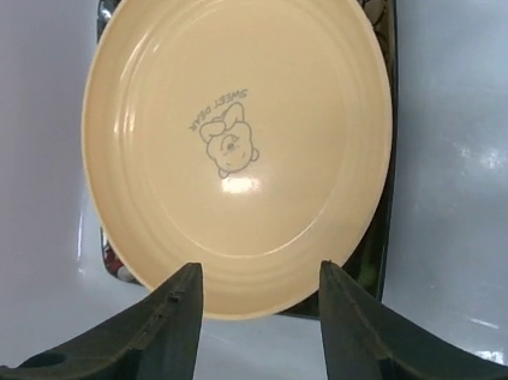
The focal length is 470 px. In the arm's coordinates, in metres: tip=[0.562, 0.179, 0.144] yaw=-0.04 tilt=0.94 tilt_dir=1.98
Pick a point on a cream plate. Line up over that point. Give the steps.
Cream plate: pixel (238, 102)
Where the gripper would land: (349, 246)
Error right in the image ≈ -0.072 m
Error up in the image ≈ 0.073 m
Image right, in the arm's axes = (cos(yaw), sin(yaw)) = (cos(-0.04), sin(-0.04)) = (0.999, -0.040)
Image up, in the arm's axes = (-sin(yaw), cos(yaw)) = (0.040, 0.999)
Move = error right * image right + error up * image up = -0.072 * (0.999, -0.040) + 0.073 * (0.040, 0.999) = (-0.069, 0.076) m
Target = tip + move = (0.562, 0.179) + (-0.069, 0.076) = (0.493, 0.255) m
Distance to move = sqrt((-0.069)^2 + 0.076^2) = 0.103 m
Lined up to begin with (within 0.02 m)? 0.103 >= 0.02, so no
